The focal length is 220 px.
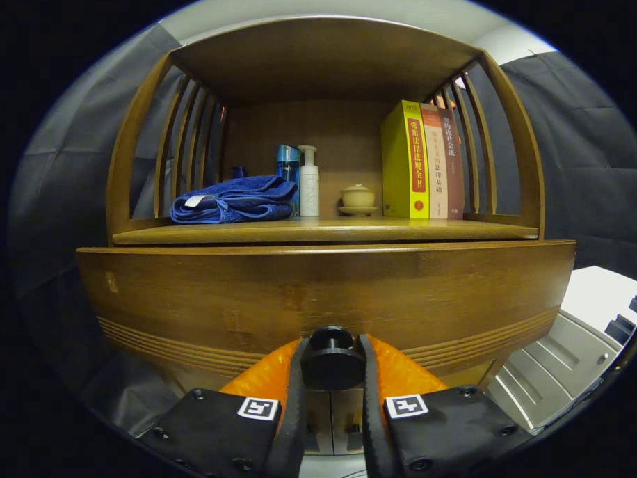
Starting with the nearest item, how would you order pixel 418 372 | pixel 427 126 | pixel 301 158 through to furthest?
pixel 418 372, pixel 427 126, pixel 301 158

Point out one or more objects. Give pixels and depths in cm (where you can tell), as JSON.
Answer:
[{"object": "round dark knob", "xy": [332, 358], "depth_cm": 10.2}, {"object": "saucer", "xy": [358, 211], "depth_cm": 48.0}, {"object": "countertop", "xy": [329, 231]}, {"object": "folded blue towel", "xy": [235, 200], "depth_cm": 29.5}, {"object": "white pump bottle", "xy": [309, 183], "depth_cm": 49.7}]

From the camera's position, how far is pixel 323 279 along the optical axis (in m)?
0.144

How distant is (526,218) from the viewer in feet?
0.656

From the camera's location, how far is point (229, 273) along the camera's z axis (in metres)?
0.144

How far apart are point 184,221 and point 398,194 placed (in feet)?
1.331

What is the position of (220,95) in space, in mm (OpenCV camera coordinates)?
(-273, -437, 428)

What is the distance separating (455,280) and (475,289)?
0.026 metres

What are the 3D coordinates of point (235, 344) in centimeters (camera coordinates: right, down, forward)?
(-6.8, 9.6, 15.1)

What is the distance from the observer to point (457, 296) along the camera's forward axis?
144mm

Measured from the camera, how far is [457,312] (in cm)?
14.6

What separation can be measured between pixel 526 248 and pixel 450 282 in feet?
0.314

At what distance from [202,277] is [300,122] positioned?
1.793 ft

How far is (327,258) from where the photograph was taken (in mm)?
142

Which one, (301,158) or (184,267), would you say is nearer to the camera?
(184,267)

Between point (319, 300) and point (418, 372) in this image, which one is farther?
point (319, 300)

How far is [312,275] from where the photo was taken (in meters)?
0.144

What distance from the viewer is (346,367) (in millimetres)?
102
